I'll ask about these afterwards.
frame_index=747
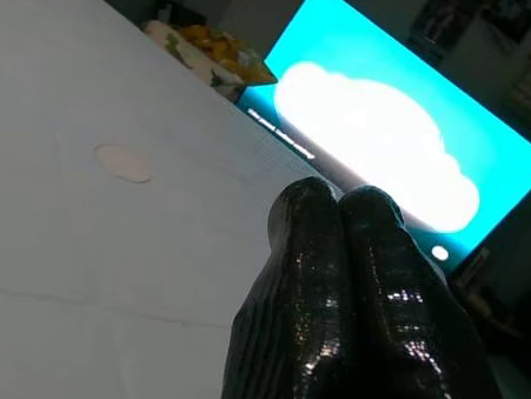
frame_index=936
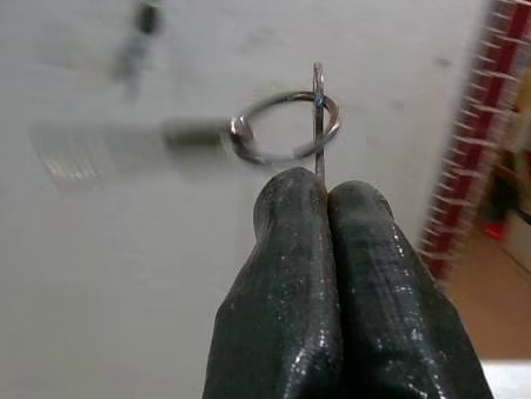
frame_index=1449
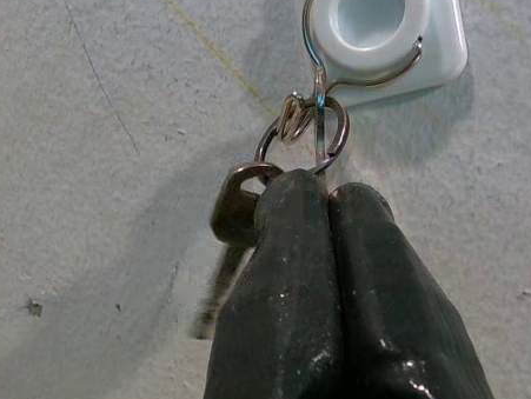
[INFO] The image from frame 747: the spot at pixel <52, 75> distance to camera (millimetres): 449
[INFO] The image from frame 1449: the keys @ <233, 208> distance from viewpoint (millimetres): 140
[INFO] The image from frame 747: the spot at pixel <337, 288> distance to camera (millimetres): 65
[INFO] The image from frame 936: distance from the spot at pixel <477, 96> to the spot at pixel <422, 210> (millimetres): 199
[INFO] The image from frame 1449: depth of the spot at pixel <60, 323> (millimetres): 180
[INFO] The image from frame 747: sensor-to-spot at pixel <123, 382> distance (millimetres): 229
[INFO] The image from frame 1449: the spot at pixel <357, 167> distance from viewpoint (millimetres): 121
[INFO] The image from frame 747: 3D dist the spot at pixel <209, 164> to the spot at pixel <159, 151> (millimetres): 66
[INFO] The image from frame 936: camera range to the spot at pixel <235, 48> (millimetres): 632
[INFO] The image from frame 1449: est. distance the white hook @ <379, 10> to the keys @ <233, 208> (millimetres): 67
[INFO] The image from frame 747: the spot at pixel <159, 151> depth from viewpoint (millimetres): 455
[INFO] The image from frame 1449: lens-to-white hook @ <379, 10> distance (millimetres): 111
